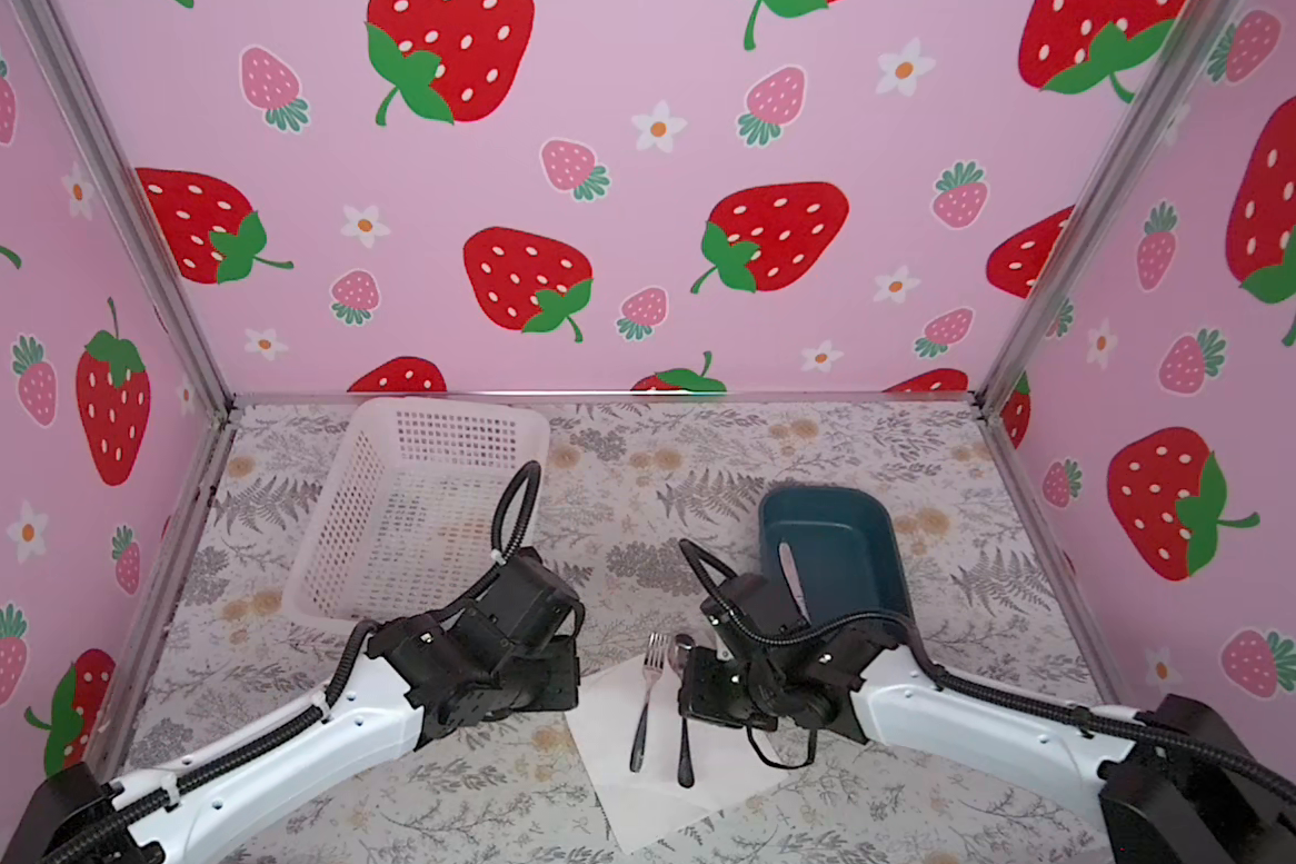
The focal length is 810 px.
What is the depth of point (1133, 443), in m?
0.97
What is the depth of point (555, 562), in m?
1.05
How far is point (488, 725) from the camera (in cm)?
91.7
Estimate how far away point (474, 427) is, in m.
1.11
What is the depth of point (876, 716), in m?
0.59
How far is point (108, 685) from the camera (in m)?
0.99
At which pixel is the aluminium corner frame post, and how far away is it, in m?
(210, 340), 1.194 m
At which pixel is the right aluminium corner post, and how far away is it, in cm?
(1103, 241), 103.6 cm
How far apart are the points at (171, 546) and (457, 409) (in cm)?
44.6
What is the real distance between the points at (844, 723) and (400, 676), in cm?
33.5
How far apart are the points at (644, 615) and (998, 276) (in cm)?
68.1
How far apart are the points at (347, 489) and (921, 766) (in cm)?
74.7
